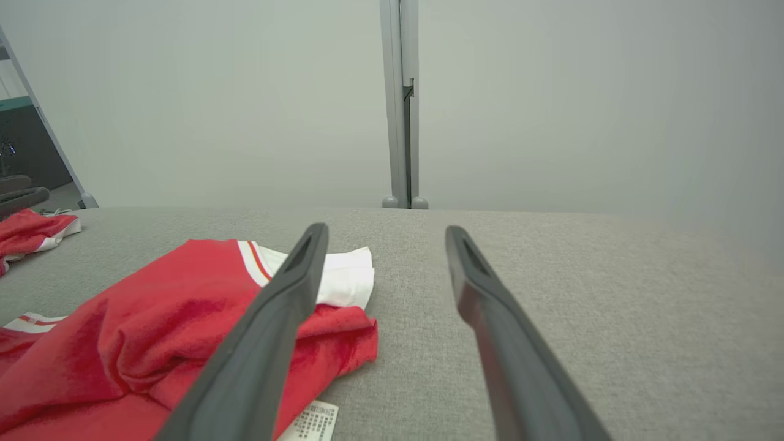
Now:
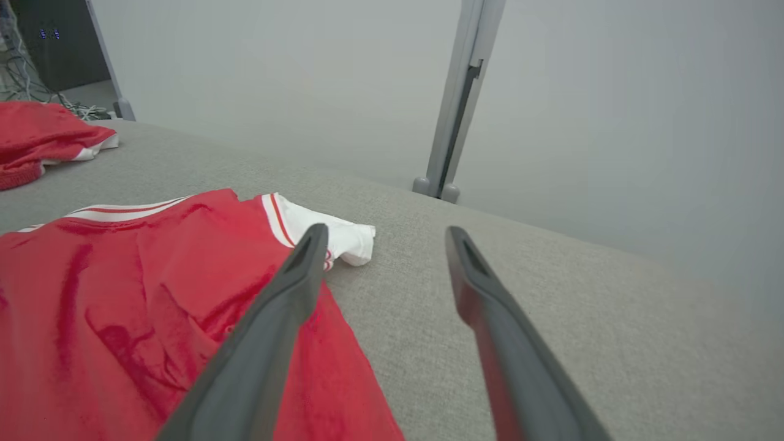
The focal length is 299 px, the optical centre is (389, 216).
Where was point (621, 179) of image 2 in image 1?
[568, 153]
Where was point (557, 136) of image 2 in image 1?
[498, 130]
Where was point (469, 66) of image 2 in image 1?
[403, 87]
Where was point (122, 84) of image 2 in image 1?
[83, 182]
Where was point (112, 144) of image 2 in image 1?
[75, 230]
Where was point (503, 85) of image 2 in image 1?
[438, 96]
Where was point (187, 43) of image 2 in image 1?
[139, 126]
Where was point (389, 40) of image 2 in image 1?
[326, 81]
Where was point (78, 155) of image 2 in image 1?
[41, 245]
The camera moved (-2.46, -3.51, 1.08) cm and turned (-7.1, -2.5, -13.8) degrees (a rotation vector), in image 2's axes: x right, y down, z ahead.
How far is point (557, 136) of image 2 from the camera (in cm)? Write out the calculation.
Match in image 1: (498, 130)
Lens distortion: small
With the camera's turn undone = (498, 130) rotated by (7.1, 2.5, 13.8) degrees = (541, 119)
Disparity in y = 119 - 136 = -17 px
Pixels from centre = 119 - 216 = -97 px
Depth = (focal length · move down - pixels from centre · move ahead) / disparity = (299 · (-3.51) - (-97) · 1.08) / (-17) = (-1049.49 - (-104.76)) / (-17) = -944.73 / (-17) = 55.6 cm
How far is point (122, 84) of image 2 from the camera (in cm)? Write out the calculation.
Match in image 1: (83, 182)
Lens distortion: too large to triangulate
Depth by eye ≈ 87.1 cm
